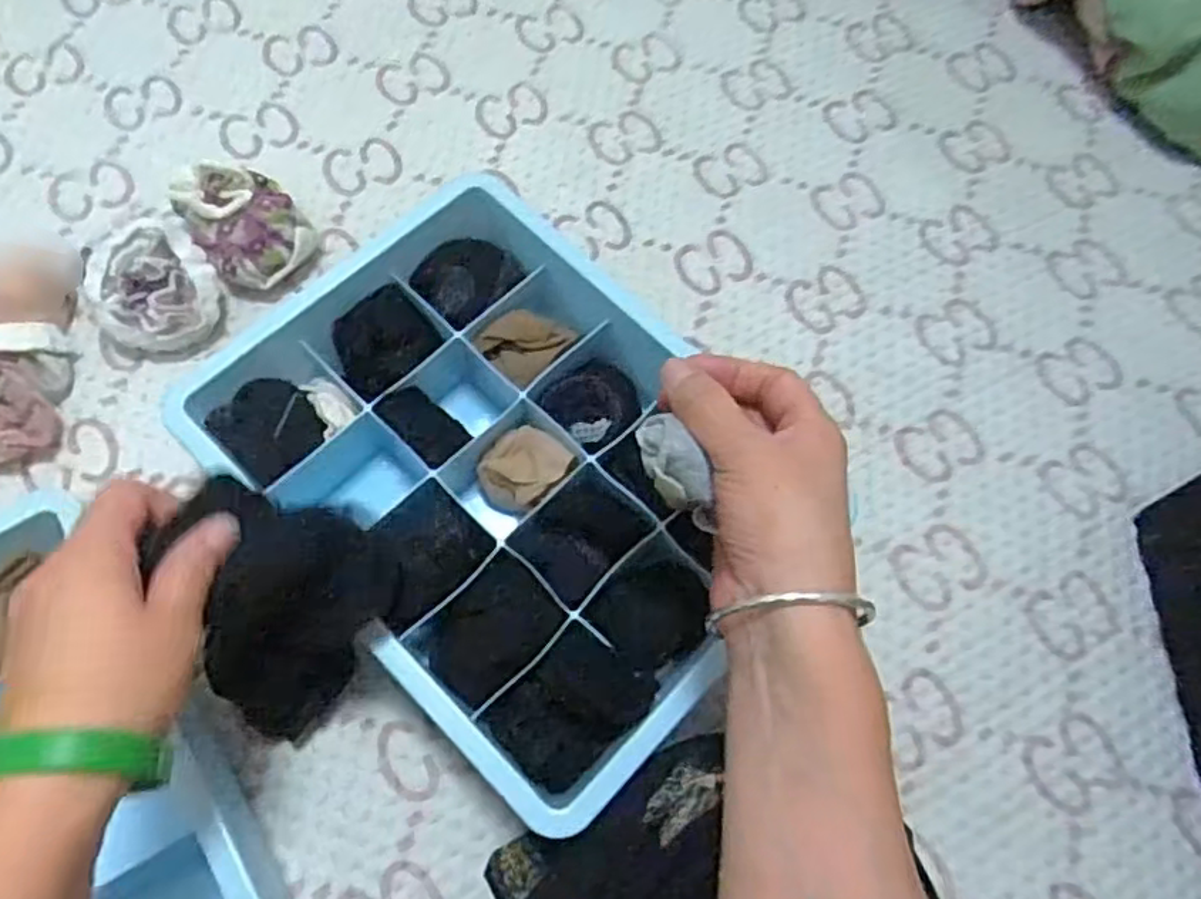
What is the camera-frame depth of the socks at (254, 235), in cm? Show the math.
Opposite edges: (196, 163), (287, 280)
Physical span across the view ≈ 9.8 cm
Apparent span = √((287 − 196)² + (280 − 163)²) = 148 px
Focal length ≈ 800 px
Distance from the camera = focal length × physical span / apparent span = 800 × 9.8 / 148 = 53.0 cm
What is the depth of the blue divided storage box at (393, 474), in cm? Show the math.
Opposite edges: (319, 276), (703, 698)
Physical span across the view ≈ 32.3 cm
Apparent span = √((703 − 319)² + (698 − 276)²) = 571 px
Distance from the camera = focal length × physical span / apparent span = 800 × 32.3 / 571 = 45.3 cm
